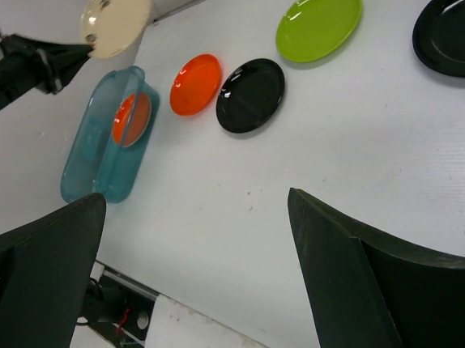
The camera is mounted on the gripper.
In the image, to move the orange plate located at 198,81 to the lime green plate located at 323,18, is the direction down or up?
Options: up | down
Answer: up
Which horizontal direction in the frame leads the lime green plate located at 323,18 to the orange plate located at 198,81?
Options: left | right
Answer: left
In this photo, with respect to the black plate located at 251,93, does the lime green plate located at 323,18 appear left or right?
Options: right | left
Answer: right
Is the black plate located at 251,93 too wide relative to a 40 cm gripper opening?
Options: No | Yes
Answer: No
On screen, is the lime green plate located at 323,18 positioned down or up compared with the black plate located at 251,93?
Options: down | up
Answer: up
